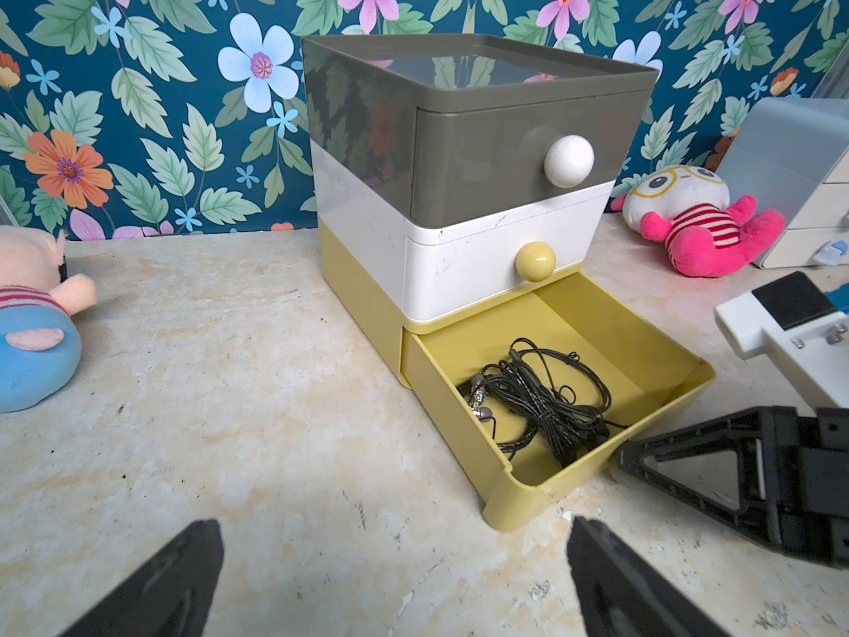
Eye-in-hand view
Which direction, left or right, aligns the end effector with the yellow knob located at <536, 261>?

right

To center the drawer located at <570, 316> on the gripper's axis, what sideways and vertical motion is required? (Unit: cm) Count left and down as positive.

-17.2, 7.6

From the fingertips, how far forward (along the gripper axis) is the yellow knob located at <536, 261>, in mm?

201

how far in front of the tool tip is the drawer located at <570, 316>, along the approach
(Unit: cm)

28.1

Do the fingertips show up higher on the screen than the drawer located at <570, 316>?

no

